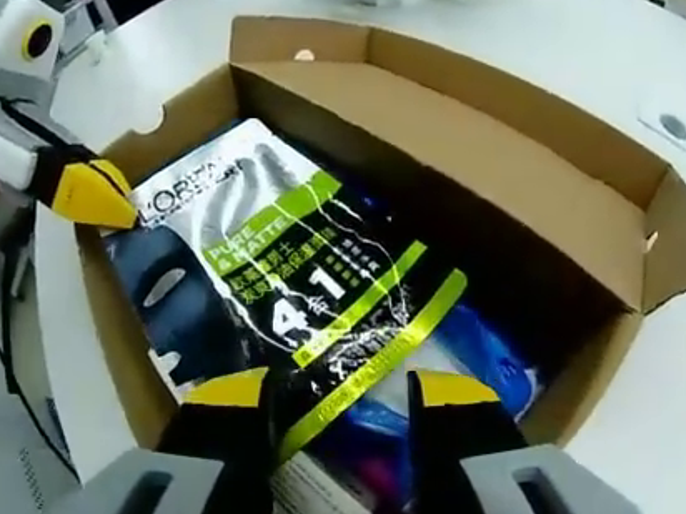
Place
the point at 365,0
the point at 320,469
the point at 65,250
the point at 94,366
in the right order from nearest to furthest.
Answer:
the point at 320,469
the point at 94,366
the point at 65,250
the point at 365,0

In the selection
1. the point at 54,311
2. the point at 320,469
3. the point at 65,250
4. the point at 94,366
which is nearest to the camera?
the point at 320,469

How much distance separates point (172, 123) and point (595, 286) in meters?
0.273

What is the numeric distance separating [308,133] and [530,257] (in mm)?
142

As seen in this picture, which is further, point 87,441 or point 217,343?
point 87,441

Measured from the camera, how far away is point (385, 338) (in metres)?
0.132

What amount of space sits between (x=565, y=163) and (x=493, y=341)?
0.152 m

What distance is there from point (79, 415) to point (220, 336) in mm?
188

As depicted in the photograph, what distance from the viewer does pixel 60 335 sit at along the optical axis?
0.781ft

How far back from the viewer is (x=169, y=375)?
134 mm

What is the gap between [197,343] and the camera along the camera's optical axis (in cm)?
13.8

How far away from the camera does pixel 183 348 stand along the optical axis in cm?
13.8

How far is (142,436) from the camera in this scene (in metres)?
0.099

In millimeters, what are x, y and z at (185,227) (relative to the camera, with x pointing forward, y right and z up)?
(163, -78, 14)

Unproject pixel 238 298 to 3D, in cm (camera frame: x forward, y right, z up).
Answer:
(14.5, -4.4, -1.8)

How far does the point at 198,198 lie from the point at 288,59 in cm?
16.9

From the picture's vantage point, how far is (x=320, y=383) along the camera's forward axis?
0.127m

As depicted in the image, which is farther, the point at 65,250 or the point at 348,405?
the point at 65,250

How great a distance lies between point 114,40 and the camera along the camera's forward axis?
83.6cm

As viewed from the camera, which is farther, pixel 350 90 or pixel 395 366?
pixel 350 90

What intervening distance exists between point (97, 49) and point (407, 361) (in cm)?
110.2

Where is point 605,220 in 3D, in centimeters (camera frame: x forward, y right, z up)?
(13.8, 13.0, 1.4)

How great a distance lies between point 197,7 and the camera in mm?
727
